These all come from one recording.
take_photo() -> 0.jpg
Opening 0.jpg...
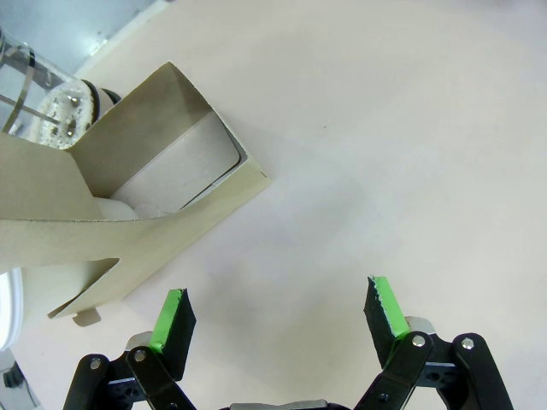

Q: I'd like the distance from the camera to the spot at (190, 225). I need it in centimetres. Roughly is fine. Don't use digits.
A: Twenty centimetres
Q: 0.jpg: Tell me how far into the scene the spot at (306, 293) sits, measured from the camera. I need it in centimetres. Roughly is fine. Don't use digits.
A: Twenty-three centimetres
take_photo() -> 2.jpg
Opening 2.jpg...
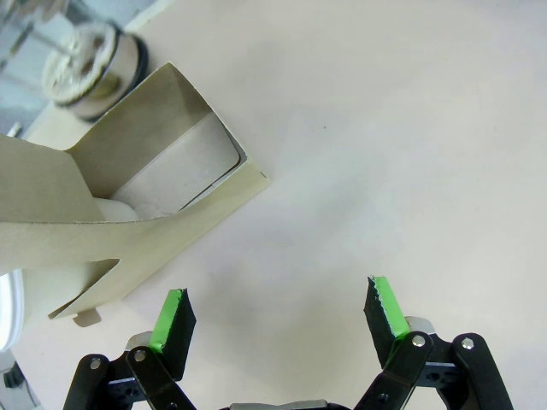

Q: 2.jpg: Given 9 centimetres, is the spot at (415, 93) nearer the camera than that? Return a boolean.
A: False
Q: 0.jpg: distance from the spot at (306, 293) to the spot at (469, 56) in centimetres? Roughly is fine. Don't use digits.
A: Twenty-six centimetres
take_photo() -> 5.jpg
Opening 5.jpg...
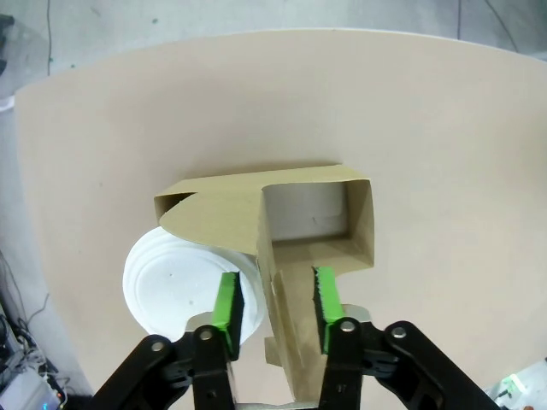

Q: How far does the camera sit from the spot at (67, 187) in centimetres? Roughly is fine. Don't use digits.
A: Thirty-two centimetres
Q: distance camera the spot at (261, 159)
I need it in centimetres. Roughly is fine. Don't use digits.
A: Thirty-two centimetres
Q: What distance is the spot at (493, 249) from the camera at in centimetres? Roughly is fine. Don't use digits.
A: Thirty-six centimetres
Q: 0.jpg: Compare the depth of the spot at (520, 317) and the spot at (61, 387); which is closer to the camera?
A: The spot at (520, 317)
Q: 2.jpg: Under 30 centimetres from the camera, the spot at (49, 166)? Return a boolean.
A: True
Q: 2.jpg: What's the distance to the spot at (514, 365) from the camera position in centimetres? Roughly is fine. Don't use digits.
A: Twenty centimetres
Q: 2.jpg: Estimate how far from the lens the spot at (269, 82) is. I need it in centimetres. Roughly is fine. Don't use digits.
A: Twenty-five centimetres
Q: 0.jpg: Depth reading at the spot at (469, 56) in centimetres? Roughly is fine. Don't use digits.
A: Twenty-three centimetres
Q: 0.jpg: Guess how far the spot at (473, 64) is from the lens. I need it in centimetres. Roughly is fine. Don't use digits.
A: Twenty-two centimetres
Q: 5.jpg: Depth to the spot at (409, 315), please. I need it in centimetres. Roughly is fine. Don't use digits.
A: Thirty-eight centimetres
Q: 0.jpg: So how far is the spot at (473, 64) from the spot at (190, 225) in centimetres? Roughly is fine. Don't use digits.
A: Twenty-eight centimetres
